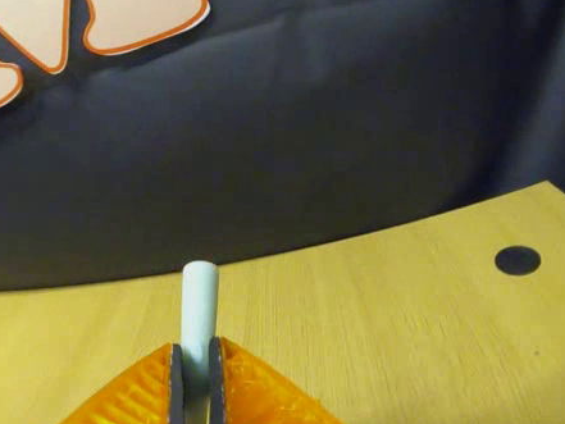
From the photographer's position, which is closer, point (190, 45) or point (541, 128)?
point (190, 45)

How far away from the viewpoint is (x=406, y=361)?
33.2cm

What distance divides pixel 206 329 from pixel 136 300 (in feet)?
1.330

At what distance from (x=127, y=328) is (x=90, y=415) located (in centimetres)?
40.1

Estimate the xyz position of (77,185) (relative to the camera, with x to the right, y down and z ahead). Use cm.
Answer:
(-26.1, -3.6, 47.8)

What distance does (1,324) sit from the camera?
0.488 meters

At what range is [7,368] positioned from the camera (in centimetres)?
39.9

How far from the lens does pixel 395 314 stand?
0.391 meters

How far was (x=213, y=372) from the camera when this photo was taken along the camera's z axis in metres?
0.120

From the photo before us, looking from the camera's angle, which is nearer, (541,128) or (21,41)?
(21,41)

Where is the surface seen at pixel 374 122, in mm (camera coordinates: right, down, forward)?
(113, -116, 469)

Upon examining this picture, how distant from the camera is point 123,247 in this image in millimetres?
530

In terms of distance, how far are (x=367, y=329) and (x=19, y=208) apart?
472mm

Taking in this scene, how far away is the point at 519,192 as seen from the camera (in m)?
0.506

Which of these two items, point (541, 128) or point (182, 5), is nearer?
point (182, 5)

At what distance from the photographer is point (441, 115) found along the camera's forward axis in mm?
474

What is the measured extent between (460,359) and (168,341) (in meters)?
0.301

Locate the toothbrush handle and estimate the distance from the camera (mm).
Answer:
[199, 301], 146 mm
